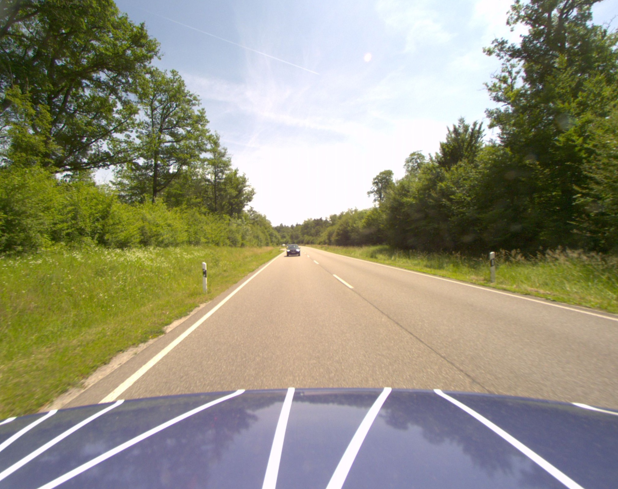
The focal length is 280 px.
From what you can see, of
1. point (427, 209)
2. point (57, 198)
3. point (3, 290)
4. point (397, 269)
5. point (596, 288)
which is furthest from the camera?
point (427, 209)

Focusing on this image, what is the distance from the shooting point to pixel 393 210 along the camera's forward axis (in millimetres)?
31945

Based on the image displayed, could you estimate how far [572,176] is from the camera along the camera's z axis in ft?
52.7

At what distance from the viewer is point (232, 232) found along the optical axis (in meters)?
41.4

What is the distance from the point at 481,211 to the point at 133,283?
1874cm

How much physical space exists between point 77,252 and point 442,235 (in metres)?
23.9

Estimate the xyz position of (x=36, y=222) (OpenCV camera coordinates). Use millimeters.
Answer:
(-10063, -823, 9886)

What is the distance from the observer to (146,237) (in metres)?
17.6

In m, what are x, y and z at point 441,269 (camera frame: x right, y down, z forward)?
(7.27, 1.42, 16.34)

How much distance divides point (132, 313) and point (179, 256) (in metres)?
11.2

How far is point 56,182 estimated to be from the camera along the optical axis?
1636 centimetres

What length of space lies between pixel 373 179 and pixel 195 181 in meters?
44.3

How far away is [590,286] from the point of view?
813 centimetres

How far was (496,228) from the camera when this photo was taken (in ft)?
62.6

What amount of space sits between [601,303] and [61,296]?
45.4 ft

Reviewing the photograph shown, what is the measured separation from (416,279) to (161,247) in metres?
17.0

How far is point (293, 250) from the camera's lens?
3599 centimetres

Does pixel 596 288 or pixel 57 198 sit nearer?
pixel 596 288

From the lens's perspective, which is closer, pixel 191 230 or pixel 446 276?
pixel 446 276

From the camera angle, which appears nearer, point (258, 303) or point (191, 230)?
point (258, 303)

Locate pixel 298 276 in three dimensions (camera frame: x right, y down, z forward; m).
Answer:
(-0.60, 1.60, 14.44)

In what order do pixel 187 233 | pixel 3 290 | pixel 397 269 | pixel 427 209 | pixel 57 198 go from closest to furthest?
pixel 3 290 < pixel 57 198 < pixel 397 269 < pixel 187 233 < pixel 427 209

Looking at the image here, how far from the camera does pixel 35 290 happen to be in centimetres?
733
